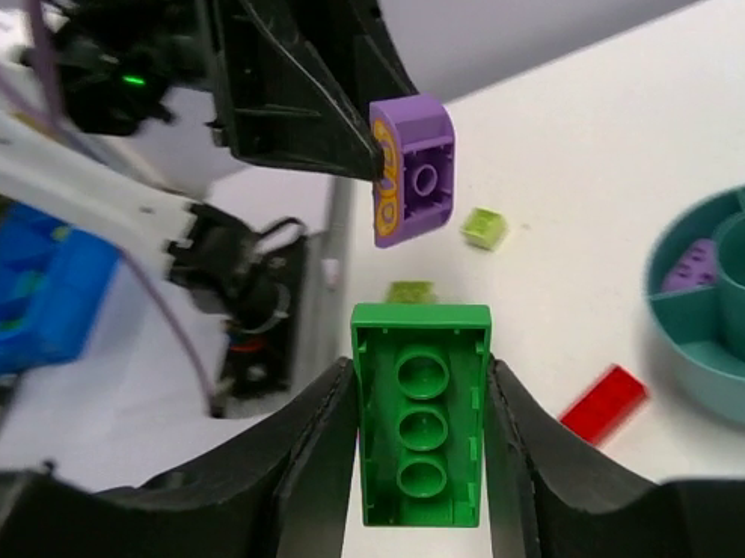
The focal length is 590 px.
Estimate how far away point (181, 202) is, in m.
0.545
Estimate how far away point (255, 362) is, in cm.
62.4
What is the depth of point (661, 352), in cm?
45.7
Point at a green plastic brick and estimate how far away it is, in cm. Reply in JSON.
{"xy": [423, 355], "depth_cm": 13.6}
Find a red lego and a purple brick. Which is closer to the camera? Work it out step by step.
Red lego: pixel (614, 397), depth ≈ 43.3 cm
Purple brick: pixel (412, 128), depth ≈ 24.0 cm
Compare the depths: 24.0 < 43.3
Closer to the camera: purple brick
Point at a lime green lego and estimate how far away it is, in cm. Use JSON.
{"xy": [403, 291], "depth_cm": 57.8}
